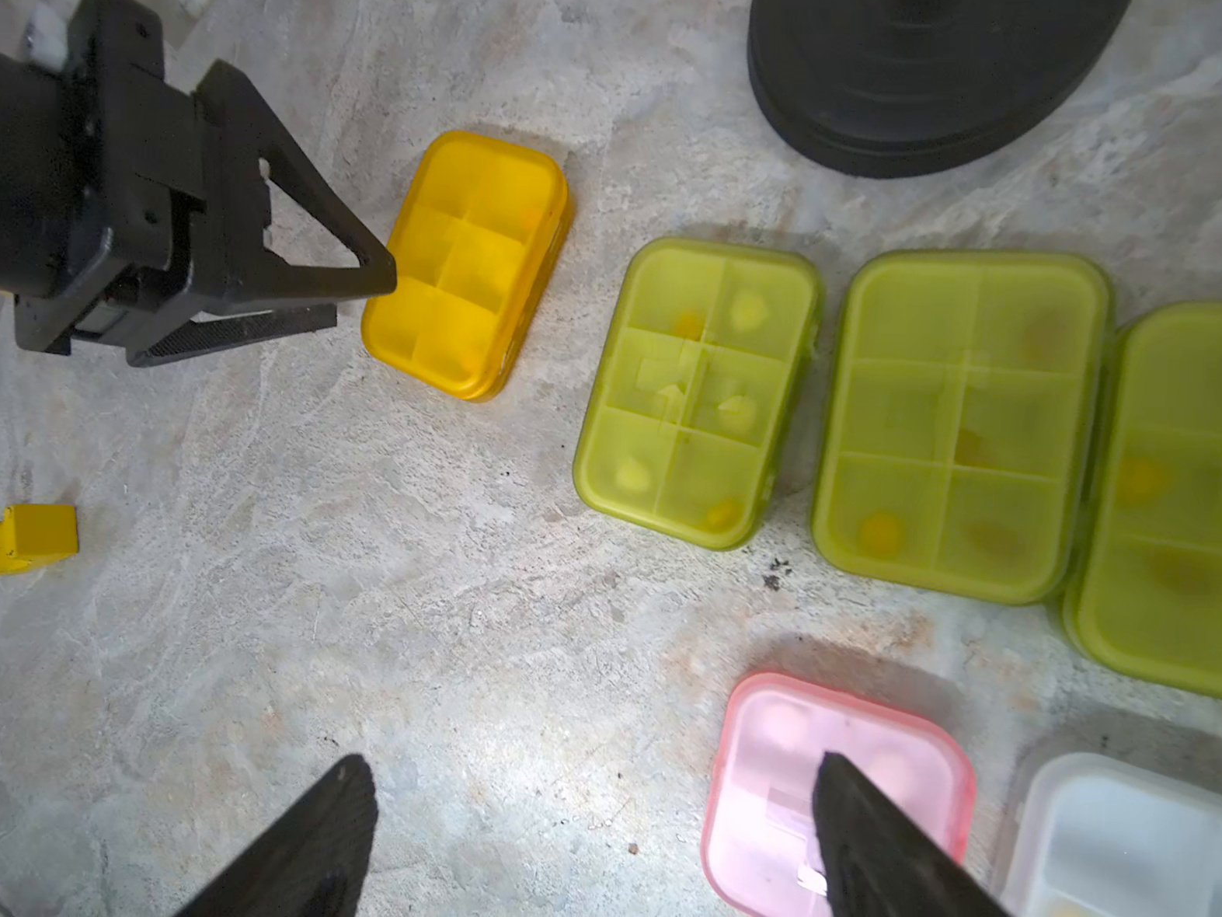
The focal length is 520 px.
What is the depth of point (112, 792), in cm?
29.4
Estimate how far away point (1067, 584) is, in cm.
15.2
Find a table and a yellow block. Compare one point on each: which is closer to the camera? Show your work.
Table: pixel (345, 588), depth ≈ 25.3 cm
Yellow block: pixel (15, 542), depth ≈ 29.4 cm
Comparison: 25.3 < 29.4
Closer: table
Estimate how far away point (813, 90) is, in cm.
18.4
